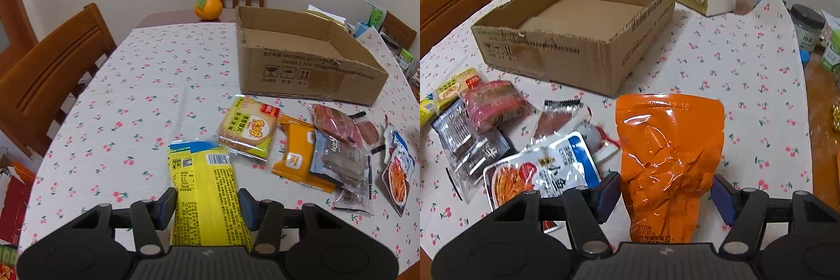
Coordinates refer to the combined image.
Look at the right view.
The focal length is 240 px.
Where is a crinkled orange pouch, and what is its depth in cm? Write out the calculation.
Location: (670, 146)
Opposite edges: (621, 168), (716, 168)
Apparent size = 716 - 621 = 95 px
Physical size ≈ 5.5 cm
Distance = focal length × physical size / apparent size = 240 × 5.5 / 95 = 13.9 cm
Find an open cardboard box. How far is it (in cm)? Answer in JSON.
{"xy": [546, 52], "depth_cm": 24.7}
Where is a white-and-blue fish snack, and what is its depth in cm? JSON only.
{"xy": [546, 175], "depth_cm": 18.8}
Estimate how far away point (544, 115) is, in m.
0.252
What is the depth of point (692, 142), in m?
0.135
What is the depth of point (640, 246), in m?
0.057
